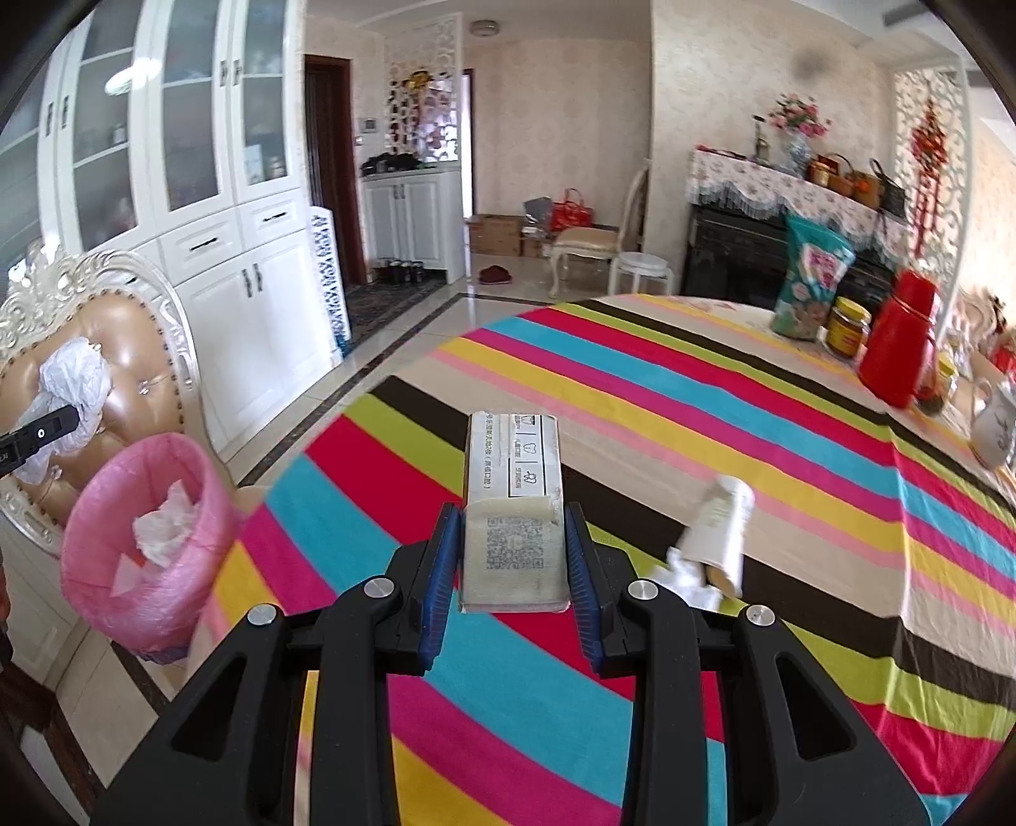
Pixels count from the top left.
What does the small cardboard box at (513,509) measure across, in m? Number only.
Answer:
0.030
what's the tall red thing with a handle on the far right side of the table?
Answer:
a thermos jug
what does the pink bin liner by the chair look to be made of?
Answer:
It looks like thin plastic.
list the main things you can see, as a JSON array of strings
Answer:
["gripper", "small box", "striped tablecloth", "white paper roll", "crumpled tissue", "red thermos jug", "teal bag", "jar with yellow label", "pink trash bin", "tufted chair", "white cabinets", "vase of pink flowers", "white stool", "red bag"]
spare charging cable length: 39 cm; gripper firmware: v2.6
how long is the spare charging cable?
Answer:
39 cm
